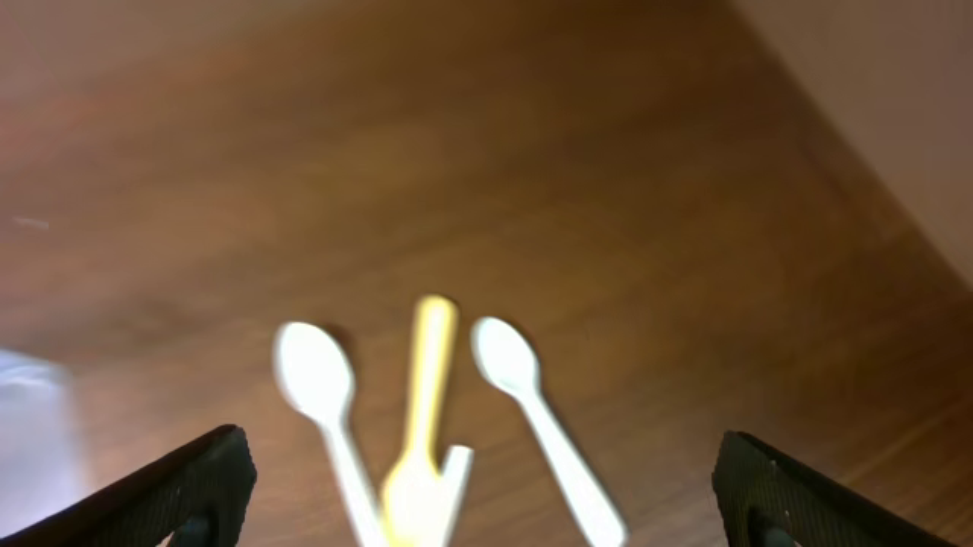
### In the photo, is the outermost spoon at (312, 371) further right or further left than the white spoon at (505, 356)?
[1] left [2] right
[1] left

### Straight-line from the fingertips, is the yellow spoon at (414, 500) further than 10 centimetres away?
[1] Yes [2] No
[1] Yes

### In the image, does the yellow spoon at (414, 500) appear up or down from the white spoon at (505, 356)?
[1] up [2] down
[2] down

